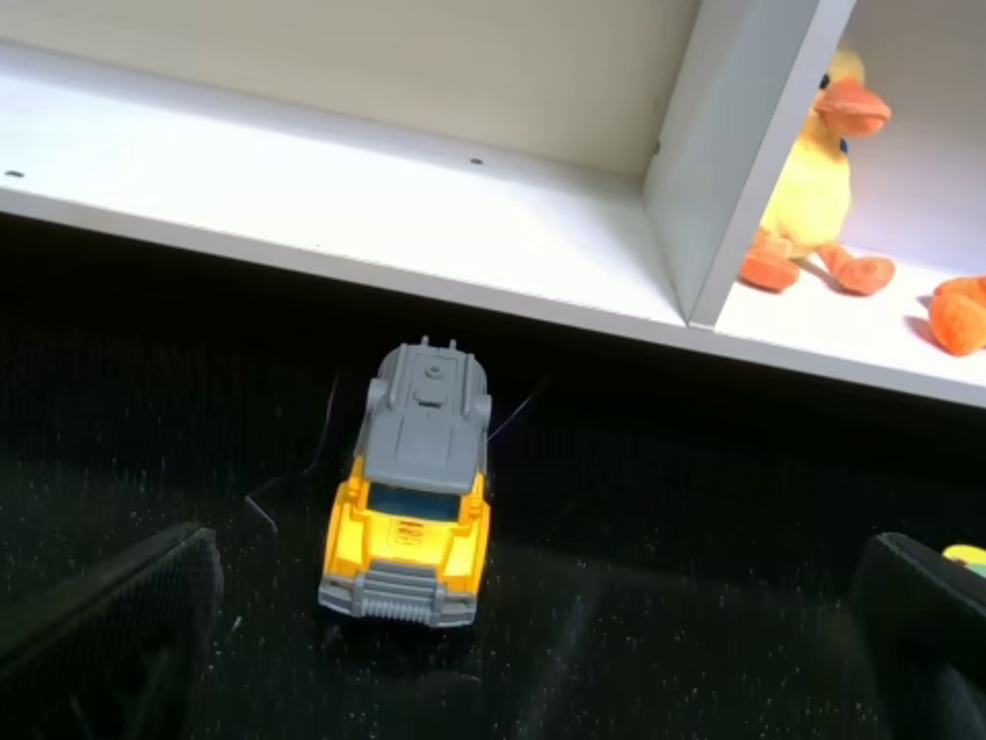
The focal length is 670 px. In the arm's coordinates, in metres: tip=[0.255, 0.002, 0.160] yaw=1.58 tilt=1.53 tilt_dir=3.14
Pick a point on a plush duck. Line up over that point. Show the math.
Plush duck: pixel (806, 212)
Where the gripper would land: below the picture
Gap right in the picture ≈ 0.150 m
Gap up in the picture ≈ 0.297 m
Picture right, in the arm's axes = (cos(yaw), sin(yaw)) = (cos(1.58), sin(1.58)) = (-0.009, 1.000)
Picture up, in the arm's axes = (-sin(yaw), cos(yaw)) = (-1.000, -0.009)
Move = gap right · picture right + gap up · picture up = 0.150 · (-0.009, 1.000) + 0.297 · (-1.000, -0.009) = (-0.298, 0.147) m
Target = tip + move = (0.255, 0.002) + (-0.298, 0.147) = (-0.043, 0.149) m
Length of the move = √((-0.298)² + 0.147²) = 0.332 m
Already lined up (within 0.02 m)? 0.332 ≥ 0.02, so no
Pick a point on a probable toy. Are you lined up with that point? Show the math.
Probable toy: pixel (409, 523)
Where the gripper would land: below the picture
Gap right in the picture ≈ -0.019 m
Gap up in the picture ≈ 0.110 m
Picture right, in the arm's axes = (cos(yaw), sin(yaw)) = (cos(1.58), sin(1.58)) = (-0.009, 1.000)
Picture up, in the arm's axes = (-sin(yaw), cos(yaw)) = (-1.000, -0.009)
Move = gap right · picture right + gap up · picture up = -0.019 · (-0.009, 1.000) + 0.110 · (-1.000, -0.009) = (-0.110, -0.020) m
Target = tip + move = (0.255, 0.002) + (-0.110, -0.020) = (0.145, -0.018) m
Length of the move = √((-0.110)² + (-0.020)²) = 0.112 m
Lined up (within 0.02 m)? 0.112 ≥ 0.02, so no
